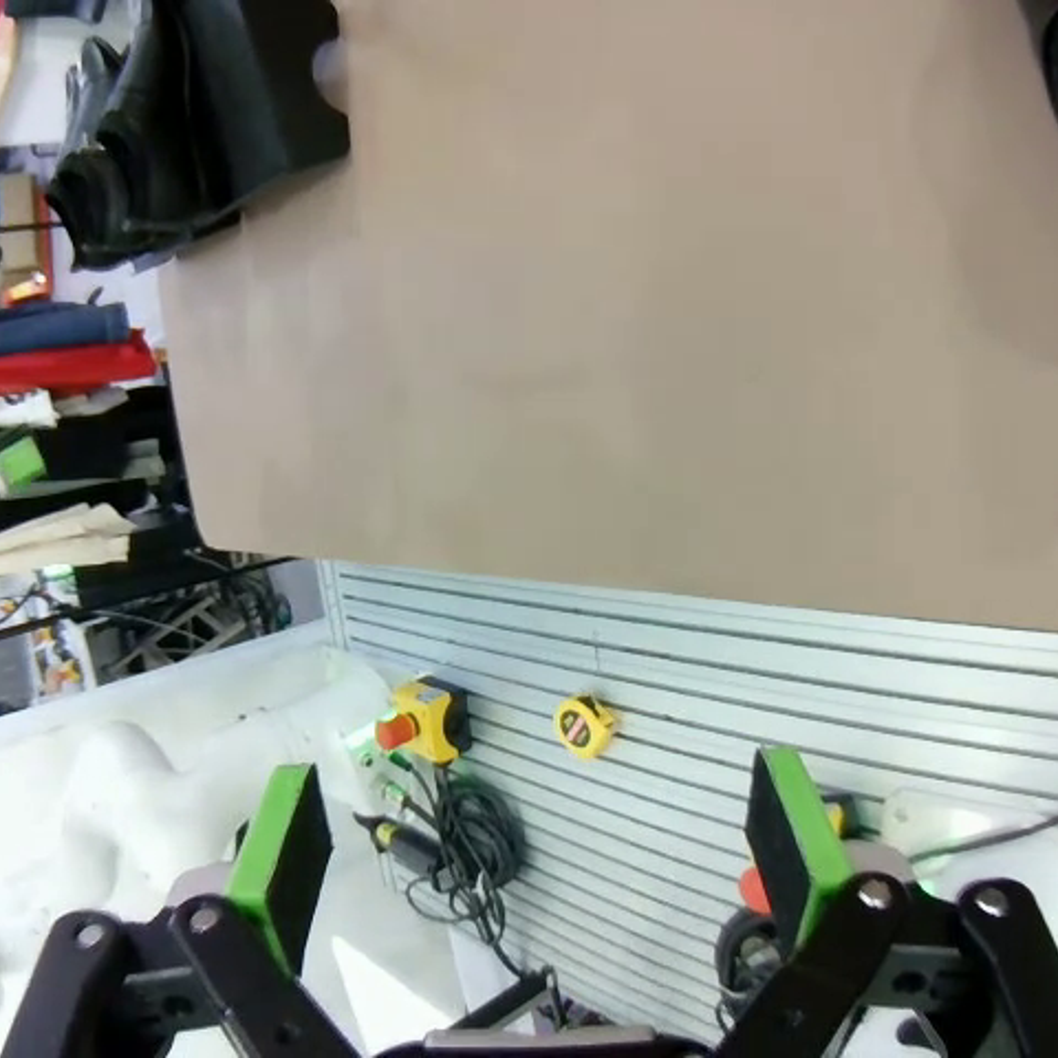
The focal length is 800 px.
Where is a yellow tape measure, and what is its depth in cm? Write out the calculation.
Pixel: (585, 726)
Endpoints: (561, 703), (605, 747)
Size in pixels = √((605 - 561)² + (747 - 703)²) = 62 px
Actual size ≈ 6.0 cm
Depth = focal length × actual size / size in pixels = 800 × 6.0 / 62 = 77.4 cm
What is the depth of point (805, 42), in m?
0.337
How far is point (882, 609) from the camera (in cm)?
39.1
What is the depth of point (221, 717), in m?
1.990
